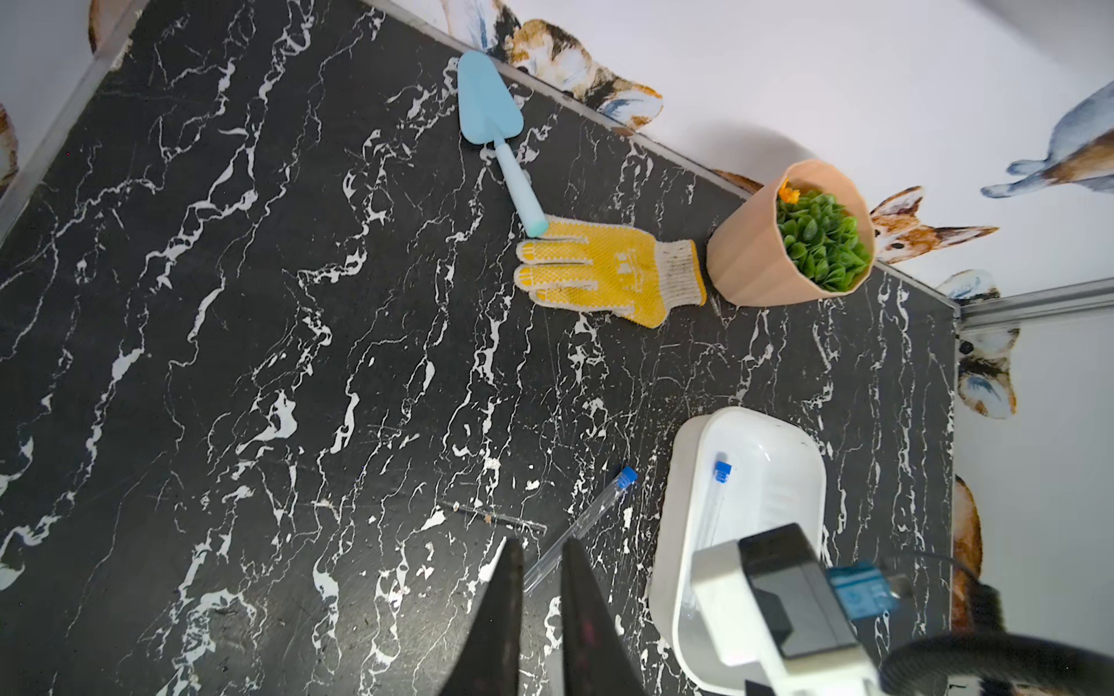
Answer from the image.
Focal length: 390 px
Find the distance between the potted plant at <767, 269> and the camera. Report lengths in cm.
Maybe 39.9 cm.
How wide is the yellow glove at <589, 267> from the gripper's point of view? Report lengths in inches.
4.0 in wide.
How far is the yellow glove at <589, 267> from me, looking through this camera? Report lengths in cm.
About 43.2 cm from the camera.
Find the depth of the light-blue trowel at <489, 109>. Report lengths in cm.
That's 42.5 cm.
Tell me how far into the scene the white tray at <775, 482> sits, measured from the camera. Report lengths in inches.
About 18.2 in.
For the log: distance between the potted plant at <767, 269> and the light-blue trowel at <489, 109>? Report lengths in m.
Estimated: 0.335 m.
